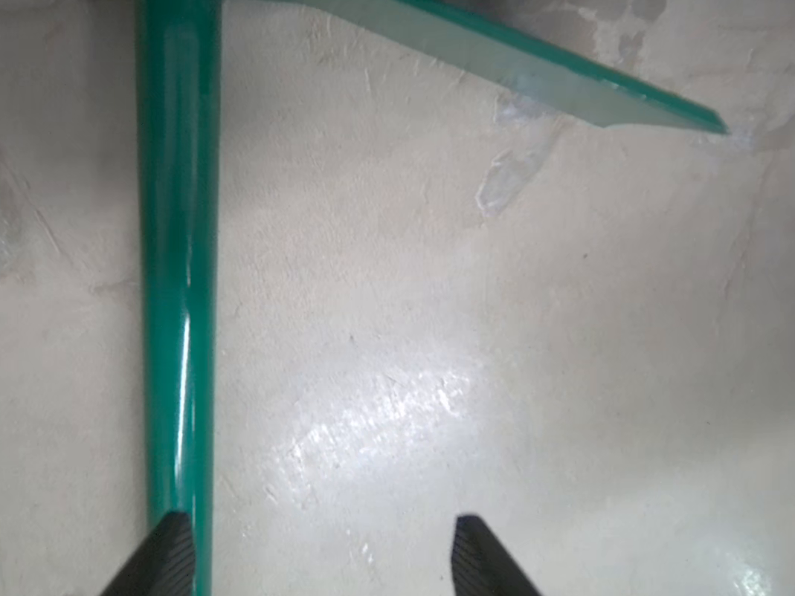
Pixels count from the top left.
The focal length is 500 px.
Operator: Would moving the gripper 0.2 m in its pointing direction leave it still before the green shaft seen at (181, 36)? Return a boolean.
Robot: False
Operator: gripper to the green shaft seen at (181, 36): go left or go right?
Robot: left
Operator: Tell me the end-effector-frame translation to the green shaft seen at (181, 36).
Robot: Left 0.039 m, up 0.077 m and forward 0.078 m
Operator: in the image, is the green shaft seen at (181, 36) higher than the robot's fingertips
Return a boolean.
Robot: True
